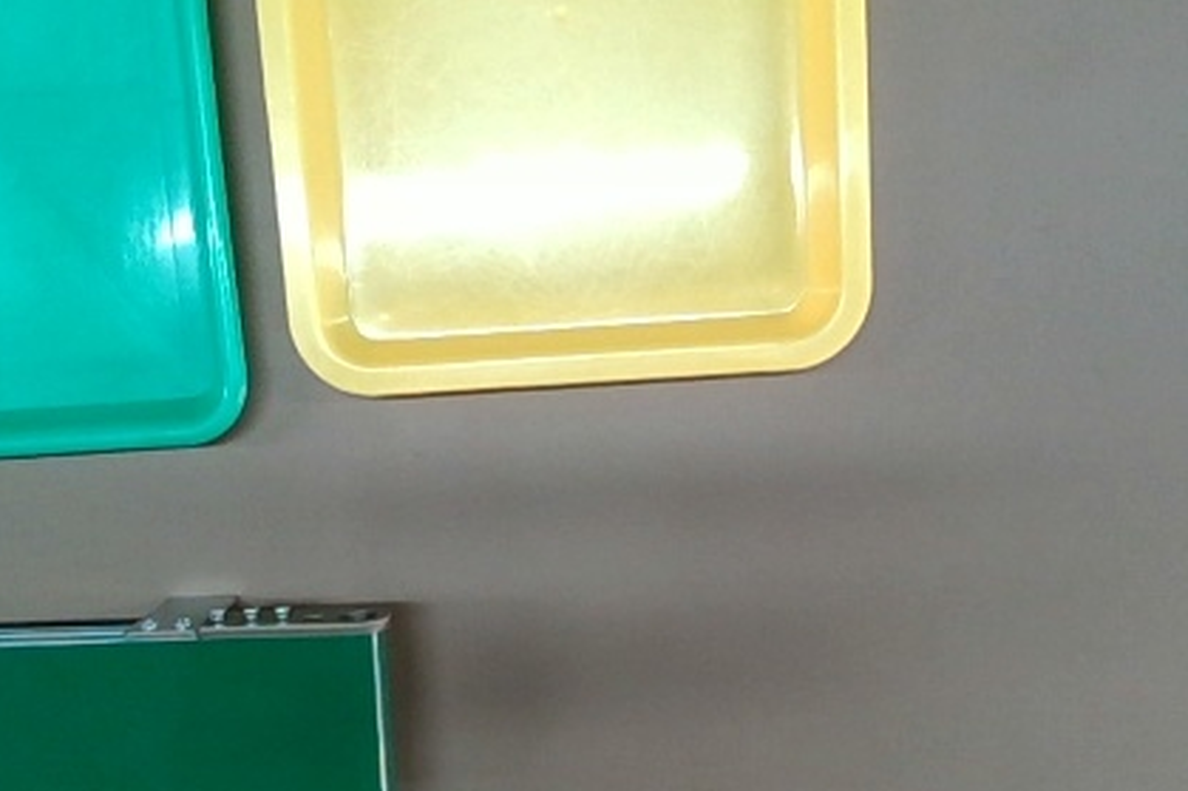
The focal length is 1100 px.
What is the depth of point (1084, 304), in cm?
52.4
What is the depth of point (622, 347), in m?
0.51
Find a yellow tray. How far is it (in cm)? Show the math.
Position in the image: (554, 211)
Edge pixels: (269, 106), (867, 90)
Span in the image = √((867 − 269)² + (106 − 90)²) = 598 px
Physical span ≈ 26.5 cm
Depth = focal length × physical span ÷ span in the image = 1100 × 26.5 ÷ 598 = 48.7 cm
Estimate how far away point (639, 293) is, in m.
0.52
